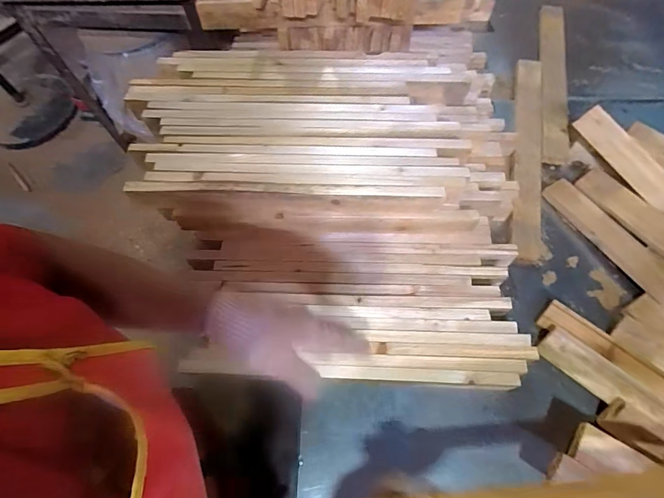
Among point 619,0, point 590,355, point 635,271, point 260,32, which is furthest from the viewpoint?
point 619,0

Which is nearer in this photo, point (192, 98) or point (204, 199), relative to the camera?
point (204, 199)

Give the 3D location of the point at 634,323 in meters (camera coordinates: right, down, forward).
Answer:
(0.477, 0.117, 0.601)

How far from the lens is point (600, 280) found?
0.665m

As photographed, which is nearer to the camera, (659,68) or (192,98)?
(192,98)

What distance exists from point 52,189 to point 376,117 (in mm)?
1913

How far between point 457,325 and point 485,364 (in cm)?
6.7

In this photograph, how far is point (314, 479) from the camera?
54.7cm

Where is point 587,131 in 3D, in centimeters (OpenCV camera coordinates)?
(48.2, -22.1, 71.7)

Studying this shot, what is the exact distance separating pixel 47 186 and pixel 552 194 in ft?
7.163

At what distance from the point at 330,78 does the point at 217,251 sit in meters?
0.372

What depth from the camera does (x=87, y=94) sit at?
1606 mm

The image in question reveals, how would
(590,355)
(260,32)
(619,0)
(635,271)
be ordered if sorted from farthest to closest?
1. (619,0)
2. (260,32)
3. (635,271)
4. (590,355)

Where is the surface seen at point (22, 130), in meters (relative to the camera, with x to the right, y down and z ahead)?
(-1.645, -0.627, 2.020)

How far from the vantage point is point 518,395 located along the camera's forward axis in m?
0.583

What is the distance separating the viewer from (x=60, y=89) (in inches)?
81.35

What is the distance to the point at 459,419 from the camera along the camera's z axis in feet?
1.887

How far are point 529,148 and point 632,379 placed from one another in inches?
17.67

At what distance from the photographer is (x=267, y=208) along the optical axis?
2.026 feet

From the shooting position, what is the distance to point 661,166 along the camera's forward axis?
2.237 ft

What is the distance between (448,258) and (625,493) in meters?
0.356

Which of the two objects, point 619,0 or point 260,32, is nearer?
point 260,32

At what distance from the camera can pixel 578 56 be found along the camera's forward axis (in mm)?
905
